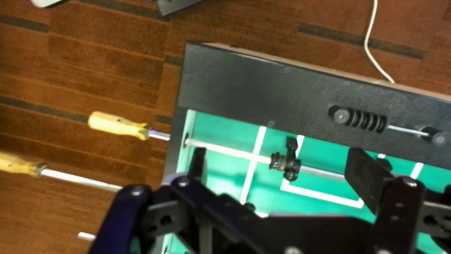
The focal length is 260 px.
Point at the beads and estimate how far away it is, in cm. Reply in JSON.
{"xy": [368, 120], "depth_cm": 44.2}
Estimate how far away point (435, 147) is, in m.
0.459
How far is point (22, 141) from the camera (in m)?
1.568
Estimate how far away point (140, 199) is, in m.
0.102
